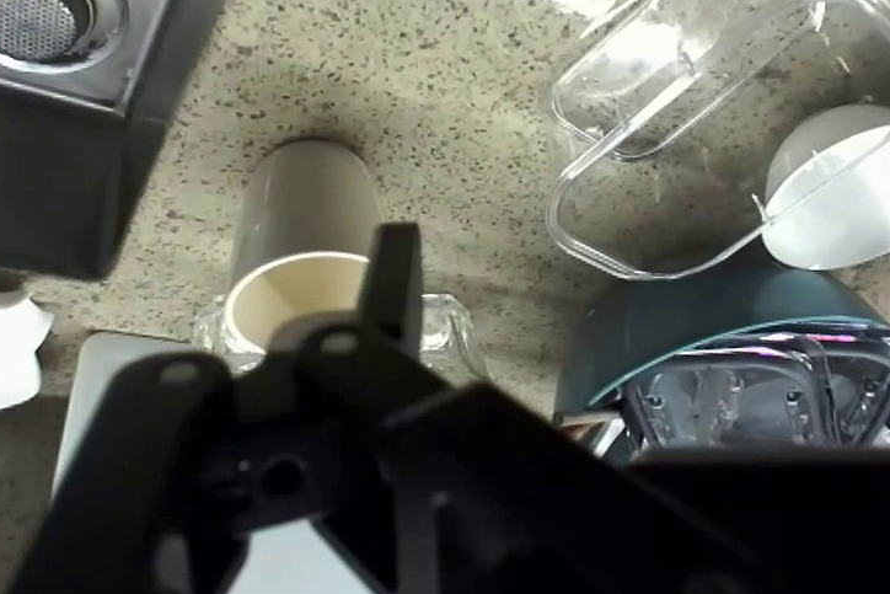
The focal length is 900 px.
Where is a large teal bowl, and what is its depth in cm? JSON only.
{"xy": [643, 314], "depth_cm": 57.8}
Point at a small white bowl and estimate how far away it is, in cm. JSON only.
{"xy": [866, 198], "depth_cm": 51.7}
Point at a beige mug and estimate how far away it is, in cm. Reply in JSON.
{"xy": [305, 228], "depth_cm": 43.4}
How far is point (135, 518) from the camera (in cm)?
8.5
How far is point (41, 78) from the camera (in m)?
0.599
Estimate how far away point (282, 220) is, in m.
0.440
